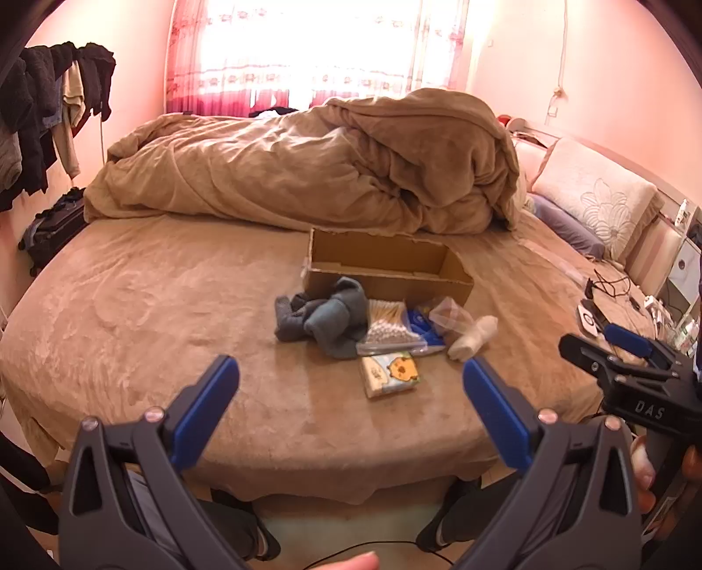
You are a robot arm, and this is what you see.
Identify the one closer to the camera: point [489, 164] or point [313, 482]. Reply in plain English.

Point [313, 482], by the look of it.

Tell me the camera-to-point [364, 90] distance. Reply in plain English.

223.9 cm or so.

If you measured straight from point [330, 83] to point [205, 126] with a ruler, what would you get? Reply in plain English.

Estimated: 212.3 cm.

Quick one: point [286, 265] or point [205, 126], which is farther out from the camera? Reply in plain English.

That would be point [205, 126].

